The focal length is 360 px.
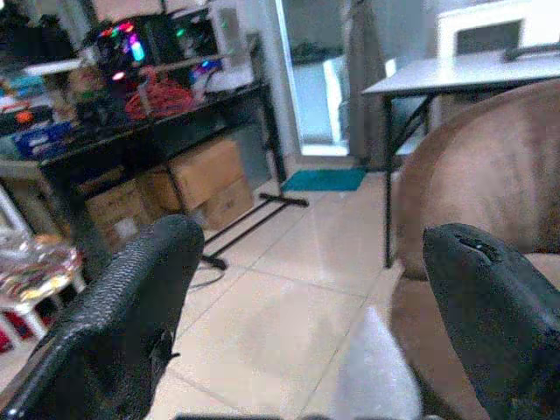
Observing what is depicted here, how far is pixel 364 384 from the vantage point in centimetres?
62.9

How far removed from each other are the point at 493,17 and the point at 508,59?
0.370 m

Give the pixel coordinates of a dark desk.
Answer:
[157,123]

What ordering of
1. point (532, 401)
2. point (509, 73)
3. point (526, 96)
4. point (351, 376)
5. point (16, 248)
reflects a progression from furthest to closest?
point (16, 248) > point (509, 73) > point (526, 96) > point (351, 376) > point (532, 401)

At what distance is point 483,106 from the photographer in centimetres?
83.2

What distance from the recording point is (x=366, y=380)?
63.1cm

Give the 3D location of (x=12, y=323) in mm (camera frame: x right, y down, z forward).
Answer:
(-1074, 432, 1373)

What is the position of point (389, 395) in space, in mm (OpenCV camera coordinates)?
(170, 303, 586)

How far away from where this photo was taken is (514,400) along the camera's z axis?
65 mm

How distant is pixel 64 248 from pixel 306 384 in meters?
1.012

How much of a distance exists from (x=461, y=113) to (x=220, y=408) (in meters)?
1.019

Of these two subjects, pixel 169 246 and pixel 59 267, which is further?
pixel 59 267

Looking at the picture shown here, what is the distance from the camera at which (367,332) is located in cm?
71.0

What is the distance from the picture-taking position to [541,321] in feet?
0.199

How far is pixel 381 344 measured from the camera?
2.216ft

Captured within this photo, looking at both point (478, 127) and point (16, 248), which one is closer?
point (478, 127)

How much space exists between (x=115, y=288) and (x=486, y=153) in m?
0.856

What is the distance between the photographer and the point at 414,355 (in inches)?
25.85
